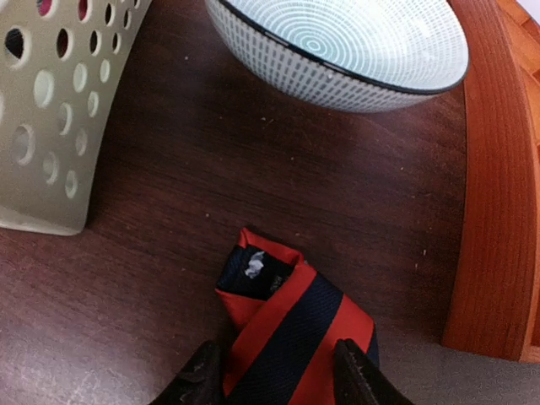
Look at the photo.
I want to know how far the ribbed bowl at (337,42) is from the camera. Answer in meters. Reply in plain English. From the look of it, the ribbed bowl at (337,42) is 0.123 m from the camera.
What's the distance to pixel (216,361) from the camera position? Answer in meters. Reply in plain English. From the look of it, pixel (216,361) is 0.084 m from the camera.
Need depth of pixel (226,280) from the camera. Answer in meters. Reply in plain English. The scene depth at pixel (226,280) is 0.100 m.
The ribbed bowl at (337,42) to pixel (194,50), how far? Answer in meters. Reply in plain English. Taking depth into account, the ribbed bowl at (337,42) and pixel (194,50) are 0.070 m apart.
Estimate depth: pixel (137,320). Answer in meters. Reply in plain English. The scene depth at pixel (137,320) is 0.091 m.
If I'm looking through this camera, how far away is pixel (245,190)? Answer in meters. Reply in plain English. The z-distance from the camera to pixel (245,190) is 0.112 m.
